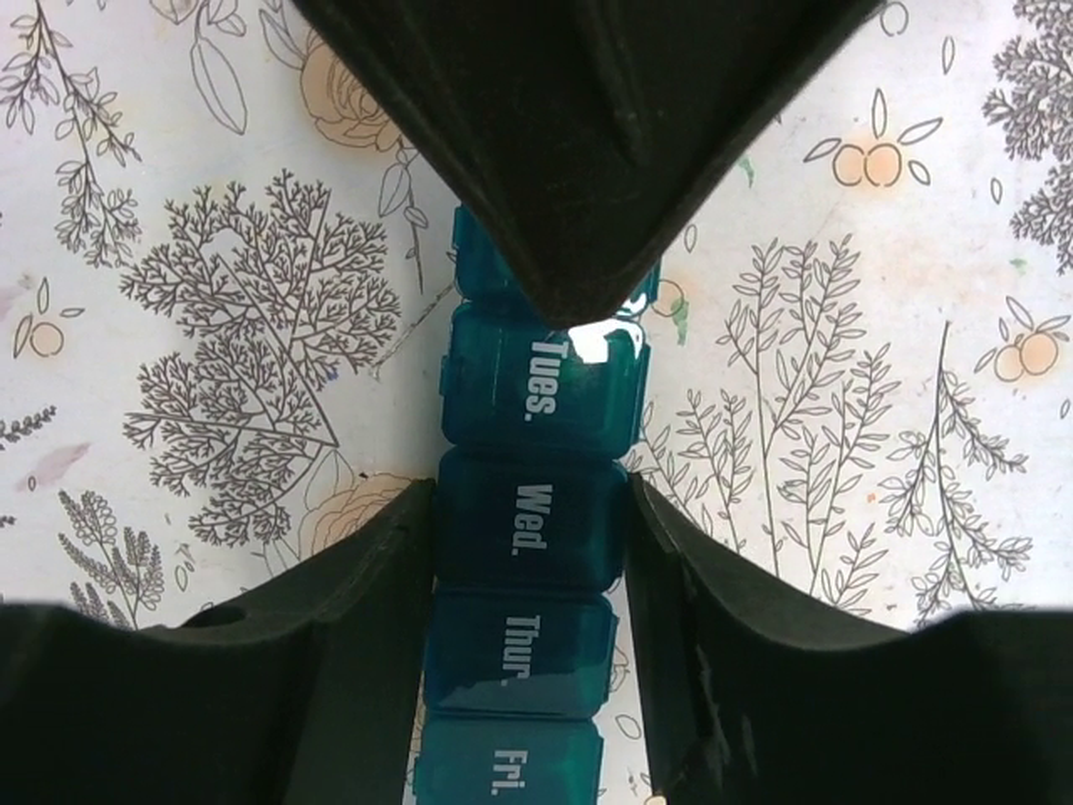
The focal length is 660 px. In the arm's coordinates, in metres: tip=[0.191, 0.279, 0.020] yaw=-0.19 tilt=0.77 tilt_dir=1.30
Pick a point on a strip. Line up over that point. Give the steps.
Strip: pixel (537, 403)
Where the gripper would land: (531, 494)
Gap right in the image ≈ 0.001 m
Gap up in the image ≈ 0.023 m
Image right, in the arm's axes = (cos(yaw), sin(yaw)) = (cos(-0.19), sin(-0.19)) = (0.982, -0.189)
Image up, in the arm's axes = (-sin(yaw), cos(yaw)) = (0.189, 0.982)
Move = gap right · image right + gap up · image up = 0.001 · (0.982, -0.189) + 0.023 · (0.189, 0.982) = (0.005, 0.022) m
Target = tip + move = (0.191, 0.279) + (0.005, 0.022) = (0.196, 0.301) m
Distance to move = √(0.005² + 0.022²) = 0.023 m
Lined up before the move (within 0.02 m)? 0.023 ≥ 0.02, so no
